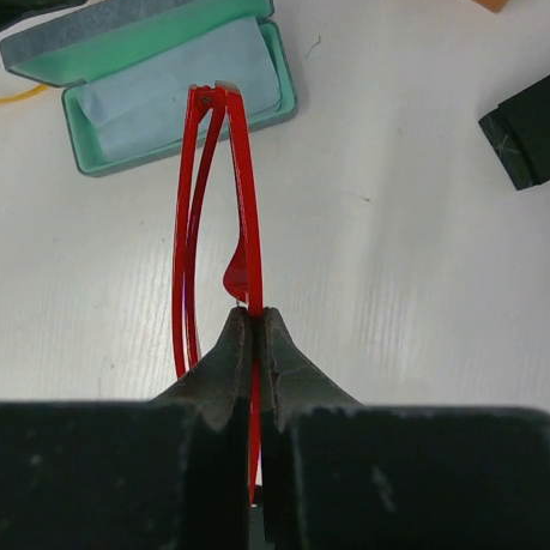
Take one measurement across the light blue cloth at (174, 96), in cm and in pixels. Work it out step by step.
Physical size ≈ 13.5 cm
Opposite edges: (96, 127), (270, 58)
Size in the image = √((270 - 96)² + (127 - 58)²) = 187 px
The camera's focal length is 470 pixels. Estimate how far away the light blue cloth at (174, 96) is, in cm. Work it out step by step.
Depth = focal length · physical size / size in the image = 470 · 13.5 / 187 = 33.9 cm
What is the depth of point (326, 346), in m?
0.319
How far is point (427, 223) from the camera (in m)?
0.309
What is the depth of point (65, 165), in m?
0.347
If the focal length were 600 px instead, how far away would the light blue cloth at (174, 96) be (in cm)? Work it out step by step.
Depth = focal length · physical size / size in the image = 600 · 13.5 / 187 = 43.3 cm
